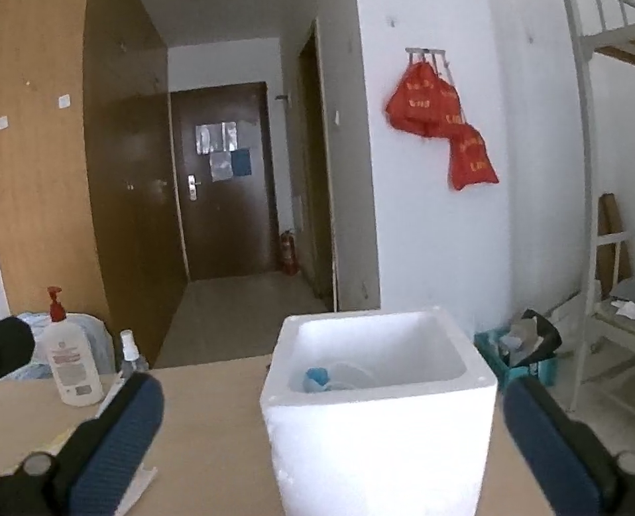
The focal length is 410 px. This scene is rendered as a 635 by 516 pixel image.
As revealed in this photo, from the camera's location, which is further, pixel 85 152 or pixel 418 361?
pixel 85 152

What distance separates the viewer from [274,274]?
168.98 inches

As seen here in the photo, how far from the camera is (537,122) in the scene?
1.83 metres

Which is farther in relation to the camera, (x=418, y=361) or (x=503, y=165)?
(x=503, y=165)

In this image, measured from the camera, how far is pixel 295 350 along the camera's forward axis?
1.209 feet

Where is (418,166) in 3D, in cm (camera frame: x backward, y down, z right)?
(-175.7, -40.9, 45.1)

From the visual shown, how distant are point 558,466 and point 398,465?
9.23 inches

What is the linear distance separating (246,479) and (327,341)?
185 mm

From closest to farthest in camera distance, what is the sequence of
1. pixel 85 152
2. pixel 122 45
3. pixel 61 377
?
pixel 61 377
pixel 85 152
pixel 122 45

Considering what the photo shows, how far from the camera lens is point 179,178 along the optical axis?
4.01m

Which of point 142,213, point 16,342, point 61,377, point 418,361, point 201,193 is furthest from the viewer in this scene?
point 201,193

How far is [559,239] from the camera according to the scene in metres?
1.99

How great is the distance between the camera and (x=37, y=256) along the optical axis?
1.59 meters

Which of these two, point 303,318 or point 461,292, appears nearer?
point 303,318

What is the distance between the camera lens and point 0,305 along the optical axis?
1.53 meters

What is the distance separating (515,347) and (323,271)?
165.8 centimetres

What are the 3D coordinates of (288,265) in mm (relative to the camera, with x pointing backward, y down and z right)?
(-4173, 78, -302)

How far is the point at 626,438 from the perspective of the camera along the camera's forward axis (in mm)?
1108

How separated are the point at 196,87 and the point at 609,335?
411.2 cm

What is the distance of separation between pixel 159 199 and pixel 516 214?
8.731ft

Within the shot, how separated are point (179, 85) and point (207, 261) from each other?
1.91 meters

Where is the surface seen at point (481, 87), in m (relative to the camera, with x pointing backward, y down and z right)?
(-1.735, -0.830, 0.788)

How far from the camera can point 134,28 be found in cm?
234.6
